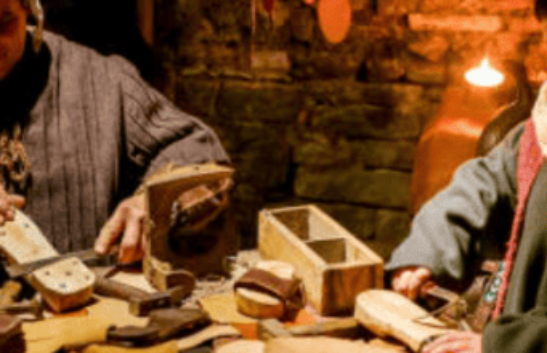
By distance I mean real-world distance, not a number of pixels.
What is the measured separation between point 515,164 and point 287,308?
2.47ft

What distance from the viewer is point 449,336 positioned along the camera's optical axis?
203cm

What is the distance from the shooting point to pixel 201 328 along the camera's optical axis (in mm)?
2239

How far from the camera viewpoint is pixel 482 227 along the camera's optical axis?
249cm

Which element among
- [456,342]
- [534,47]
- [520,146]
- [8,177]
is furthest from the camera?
[534,47]

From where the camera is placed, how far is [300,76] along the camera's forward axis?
4664mm

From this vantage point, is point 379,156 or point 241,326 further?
point 379,156

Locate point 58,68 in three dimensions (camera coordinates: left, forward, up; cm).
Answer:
(76, 319, 38)

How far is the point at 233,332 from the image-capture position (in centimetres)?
221

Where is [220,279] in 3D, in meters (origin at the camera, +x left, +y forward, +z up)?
(0.15, 2.58, -0.30)

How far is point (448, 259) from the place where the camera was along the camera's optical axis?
248 centimetres

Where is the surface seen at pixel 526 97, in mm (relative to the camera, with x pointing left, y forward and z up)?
(-1145, 4070, 357)

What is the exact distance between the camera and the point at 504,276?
2294 mm

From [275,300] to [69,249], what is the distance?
1050 mm

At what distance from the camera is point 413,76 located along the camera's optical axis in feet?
14.8

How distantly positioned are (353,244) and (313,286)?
206 mm

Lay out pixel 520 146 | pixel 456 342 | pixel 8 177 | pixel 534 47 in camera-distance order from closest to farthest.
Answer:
pixel 456 342, pixel 520 146, pixel 8 177, pixel 534 47

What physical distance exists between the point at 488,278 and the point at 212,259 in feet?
2.56

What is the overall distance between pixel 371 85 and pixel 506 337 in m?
2.84

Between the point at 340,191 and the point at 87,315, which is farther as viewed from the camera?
the point at 340,191

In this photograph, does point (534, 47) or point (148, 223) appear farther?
point (534, 47)

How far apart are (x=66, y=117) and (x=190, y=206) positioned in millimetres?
809

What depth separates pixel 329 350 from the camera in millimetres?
2069
